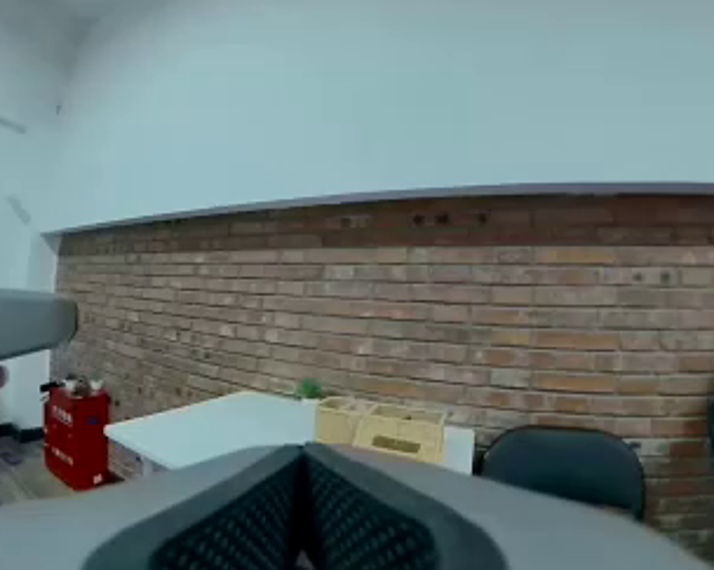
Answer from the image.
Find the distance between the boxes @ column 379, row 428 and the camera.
Roughly 743 mm
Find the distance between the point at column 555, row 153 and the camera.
Roughly 848 mm
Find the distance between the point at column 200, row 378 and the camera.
Roughly 1315 mm
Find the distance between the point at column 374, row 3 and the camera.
Roughly 1046 mm
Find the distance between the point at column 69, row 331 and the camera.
Roughly 110 mm
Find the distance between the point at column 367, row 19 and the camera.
Roughly 1049 mm
